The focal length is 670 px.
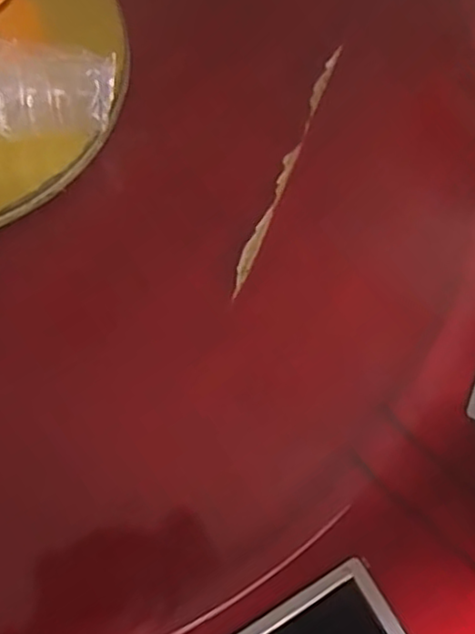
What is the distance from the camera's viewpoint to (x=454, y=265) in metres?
0.544

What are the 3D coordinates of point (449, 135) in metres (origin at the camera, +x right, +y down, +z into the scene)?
(0.179, -0.155, 0.587)

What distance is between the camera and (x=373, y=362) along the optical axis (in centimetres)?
51.5

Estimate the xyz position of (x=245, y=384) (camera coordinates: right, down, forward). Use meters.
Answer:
(0.005, 0.051, 0.511)

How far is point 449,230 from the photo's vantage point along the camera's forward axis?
1.818ft

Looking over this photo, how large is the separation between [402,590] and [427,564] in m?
0.025

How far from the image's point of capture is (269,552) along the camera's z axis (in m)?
0.468

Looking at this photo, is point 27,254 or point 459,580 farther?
point 27,254

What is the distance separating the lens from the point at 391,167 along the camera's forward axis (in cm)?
57.3

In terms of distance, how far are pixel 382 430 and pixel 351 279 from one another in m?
0.117

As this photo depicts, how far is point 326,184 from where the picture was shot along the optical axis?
561 mm

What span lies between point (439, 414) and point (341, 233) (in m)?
0.158

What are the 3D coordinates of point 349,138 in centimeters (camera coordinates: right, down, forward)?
(9.5, -15.3, 58.0)

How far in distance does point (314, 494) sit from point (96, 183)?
0.971ft

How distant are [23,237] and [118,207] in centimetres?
8.2

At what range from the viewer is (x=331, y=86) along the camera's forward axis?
0.593 metres

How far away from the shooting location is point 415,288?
0.533m

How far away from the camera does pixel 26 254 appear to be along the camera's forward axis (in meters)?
0.540

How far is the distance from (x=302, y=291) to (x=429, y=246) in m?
0.111
